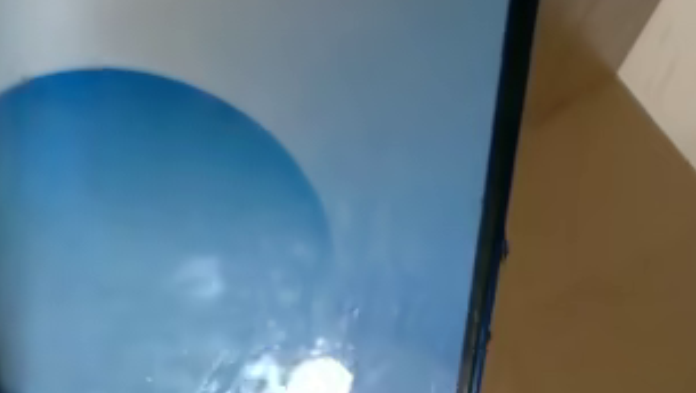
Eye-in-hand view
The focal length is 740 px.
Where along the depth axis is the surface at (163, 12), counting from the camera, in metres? Approx. 0.066 m
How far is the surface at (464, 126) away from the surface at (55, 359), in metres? Approx. 0.049 m
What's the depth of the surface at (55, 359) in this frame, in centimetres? Approx. 7.7 cm
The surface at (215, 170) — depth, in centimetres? Approx. 7.1 cm
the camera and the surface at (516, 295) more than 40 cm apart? Yep
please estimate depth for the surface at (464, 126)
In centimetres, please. Approx. 7.2 cm
